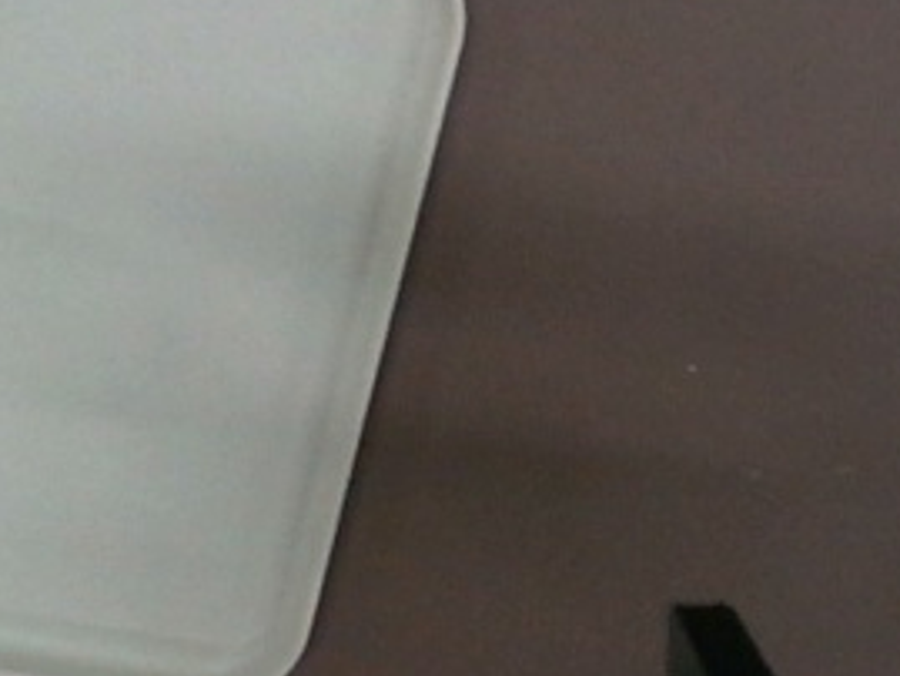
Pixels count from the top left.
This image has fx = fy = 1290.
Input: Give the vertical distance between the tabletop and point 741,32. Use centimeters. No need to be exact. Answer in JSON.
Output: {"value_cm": 0}
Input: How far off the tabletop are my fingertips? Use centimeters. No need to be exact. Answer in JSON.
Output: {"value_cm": 26}
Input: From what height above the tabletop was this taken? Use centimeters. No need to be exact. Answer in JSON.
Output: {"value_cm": 40}
